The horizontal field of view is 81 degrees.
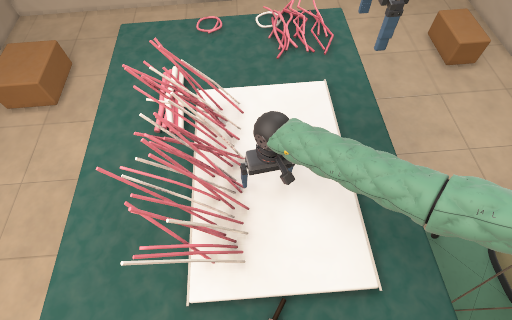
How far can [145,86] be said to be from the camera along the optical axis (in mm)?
1126

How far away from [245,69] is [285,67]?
154mm

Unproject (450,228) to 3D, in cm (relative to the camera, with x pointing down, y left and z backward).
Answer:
(9.8, -27.8, -42.8)

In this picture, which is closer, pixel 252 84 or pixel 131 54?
pixel 252 84

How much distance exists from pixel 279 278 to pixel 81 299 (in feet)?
1.62

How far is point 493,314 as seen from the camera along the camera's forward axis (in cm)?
115.6

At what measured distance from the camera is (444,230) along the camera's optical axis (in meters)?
0.44

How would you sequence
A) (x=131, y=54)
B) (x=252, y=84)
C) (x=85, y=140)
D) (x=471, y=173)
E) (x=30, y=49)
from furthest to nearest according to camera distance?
(x=30, y=49) > (x=85, y=140) > (x=471, y=173) > (x=131, y=54) > (x=252, y=84)

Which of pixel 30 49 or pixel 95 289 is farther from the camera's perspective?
pixel 30 49

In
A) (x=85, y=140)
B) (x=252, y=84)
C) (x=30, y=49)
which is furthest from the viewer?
(x=30, y=49)

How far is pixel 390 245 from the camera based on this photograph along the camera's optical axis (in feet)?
2.58

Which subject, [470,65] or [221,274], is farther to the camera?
[470,65]

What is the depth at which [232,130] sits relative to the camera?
0.98 m

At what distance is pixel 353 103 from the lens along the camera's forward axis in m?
1.04

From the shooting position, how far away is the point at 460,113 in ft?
6.39

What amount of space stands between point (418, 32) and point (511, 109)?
2.933 ft

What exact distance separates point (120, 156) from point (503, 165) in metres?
2.03

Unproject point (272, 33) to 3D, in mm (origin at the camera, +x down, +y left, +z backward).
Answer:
(-526, -69, -1247)

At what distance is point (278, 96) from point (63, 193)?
1452mm

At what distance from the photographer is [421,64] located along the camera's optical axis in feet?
7.21

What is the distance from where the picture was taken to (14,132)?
200.0 centimetres

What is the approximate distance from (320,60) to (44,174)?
5.695ft

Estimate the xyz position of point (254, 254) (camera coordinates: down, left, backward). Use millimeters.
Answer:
(242, 4, -766)
